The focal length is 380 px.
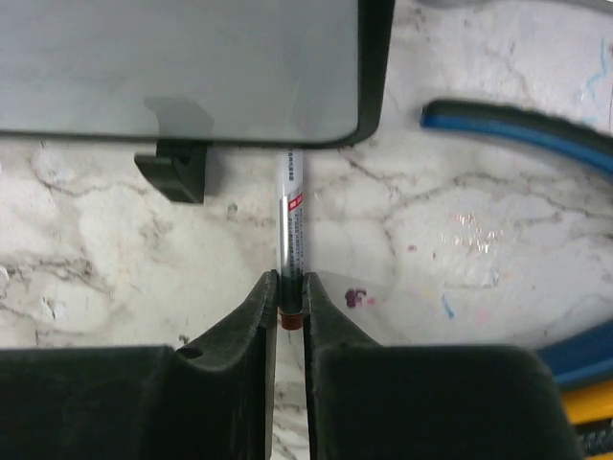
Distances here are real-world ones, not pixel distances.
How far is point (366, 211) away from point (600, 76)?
0.284 ft

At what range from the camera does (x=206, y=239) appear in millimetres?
154

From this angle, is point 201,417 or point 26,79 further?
point 26,79

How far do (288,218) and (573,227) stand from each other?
0.332ft

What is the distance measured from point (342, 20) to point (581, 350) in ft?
0.463

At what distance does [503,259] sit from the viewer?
0.138 m

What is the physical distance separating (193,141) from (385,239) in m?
0.077

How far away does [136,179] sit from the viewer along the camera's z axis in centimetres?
15.3

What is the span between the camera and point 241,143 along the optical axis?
0.122 m

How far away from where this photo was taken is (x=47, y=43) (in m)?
0.078

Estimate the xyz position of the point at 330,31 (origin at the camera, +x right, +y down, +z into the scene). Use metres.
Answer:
(0.004, -0.036, 0.066)

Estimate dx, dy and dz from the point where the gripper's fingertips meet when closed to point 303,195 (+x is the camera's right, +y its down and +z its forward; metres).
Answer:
(0.003, -0.034, -0.005)

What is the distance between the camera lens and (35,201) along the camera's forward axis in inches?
6.40

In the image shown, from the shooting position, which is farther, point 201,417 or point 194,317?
point 194,317

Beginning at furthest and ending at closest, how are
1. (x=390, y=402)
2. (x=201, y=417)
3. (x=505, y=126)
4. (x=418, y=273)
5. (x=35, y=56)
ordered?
1. (x=418, y=273)
2. (x=505, y=126)
3. (x=35, y=56)
4. (x=201, y=417)
5. (x=390, y=402)

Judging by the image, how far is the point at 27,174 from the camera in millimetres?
160

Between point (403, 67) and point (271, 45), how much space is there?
7.1 cm

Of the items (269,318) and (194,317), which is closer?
(269,318)

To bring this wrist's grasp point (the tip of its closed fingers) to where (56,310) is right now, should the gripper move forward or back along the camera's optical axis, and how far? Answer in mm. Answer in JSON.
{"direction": "forward", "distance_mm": 26}

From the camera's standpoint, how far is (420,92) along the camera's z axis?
12.9 centimetres

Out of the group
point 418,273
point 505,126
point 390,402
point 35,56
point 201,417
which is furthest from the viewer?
point 418,273

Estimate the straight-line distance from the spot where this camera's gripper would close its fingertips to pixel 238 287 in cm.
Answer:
2.6

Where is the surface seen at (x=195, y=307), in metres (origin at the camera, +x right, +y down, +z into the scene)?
(-0.049, 0.032, 0.163)

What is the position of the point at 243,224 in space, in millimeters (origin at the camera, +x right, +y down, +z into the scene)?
(-26, -3, 150)

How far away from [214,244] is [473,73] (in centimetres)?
11.5

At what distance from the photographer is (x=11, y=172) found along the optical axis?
0.161m

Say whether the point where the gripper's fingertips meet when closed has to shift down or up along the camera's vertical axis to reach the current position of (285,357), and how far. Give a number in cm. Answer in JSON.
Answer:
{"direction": "down", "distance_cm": 3.4}
